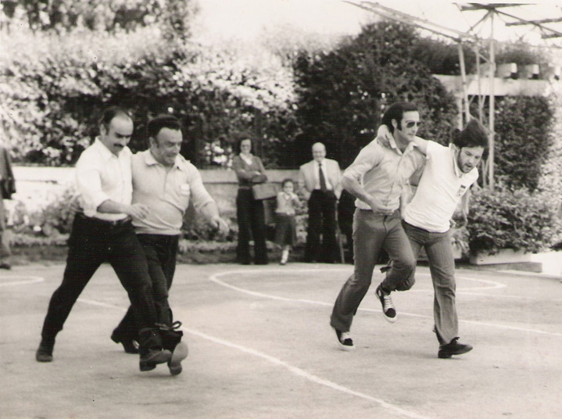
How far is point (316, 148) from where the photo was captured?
13.6 meters

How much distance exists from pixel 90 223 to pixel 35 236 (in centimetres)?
911

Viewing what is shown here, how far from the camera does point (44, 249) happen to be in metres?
14.1

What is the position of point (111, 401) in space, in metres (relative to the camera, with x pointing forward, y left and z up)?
(5.37, 0.94, -1.07)

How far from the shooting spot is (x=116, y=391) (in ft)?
18.5

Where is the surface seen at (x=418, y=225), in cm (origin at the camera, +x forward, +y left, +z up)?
(689, -98, -11)

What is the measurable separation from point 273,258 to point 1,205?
14.2 ft

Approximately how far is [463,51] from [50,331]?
10836mm

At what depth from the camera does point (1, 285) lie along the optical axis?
10906mm

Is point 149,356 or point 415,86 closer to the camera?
point 149,356

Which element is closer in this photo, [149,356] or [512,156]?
[149,356]

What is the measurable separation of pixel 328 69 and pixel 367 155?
10303 millimetres

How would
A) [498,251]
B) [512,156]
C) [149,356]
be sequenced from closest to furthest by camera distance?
[149,356] < [498,251] < [512,156]

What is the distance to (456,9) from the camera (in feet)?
47.9

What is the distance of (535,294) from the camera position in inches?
403

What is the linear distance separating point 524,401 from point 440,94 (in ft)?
36.9

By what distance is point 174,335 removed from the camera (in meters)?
6.18

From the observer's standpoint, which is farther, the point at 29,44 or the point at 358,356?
the point at 29,44

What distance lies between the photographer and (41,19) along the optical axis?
1748 cm

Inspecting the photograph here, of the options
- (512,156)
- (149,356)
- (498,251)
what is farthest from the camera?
(512,156)

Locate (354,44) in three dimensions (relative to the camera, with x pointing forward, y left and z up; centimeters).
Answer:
(1617, -123, 276)

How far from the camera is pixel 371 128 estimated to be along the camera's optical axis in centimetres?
1625

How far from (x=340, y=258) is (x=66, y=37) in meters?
6.78
